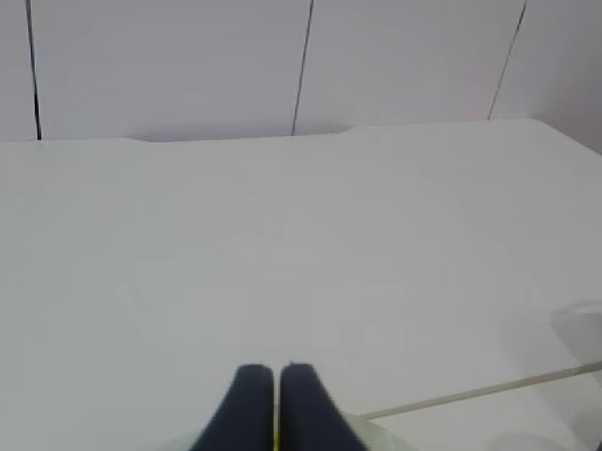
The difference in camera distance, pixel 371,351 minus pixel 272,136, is -44.4 centimetres.
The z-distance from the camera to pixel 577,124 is 137.3 centimetres.
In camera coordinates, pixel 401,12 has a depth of 106.1 centimetres.
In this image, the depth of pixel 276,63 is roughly 102.4 centimetres.
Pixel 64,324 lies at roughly 62.3 centimetres from the camera.
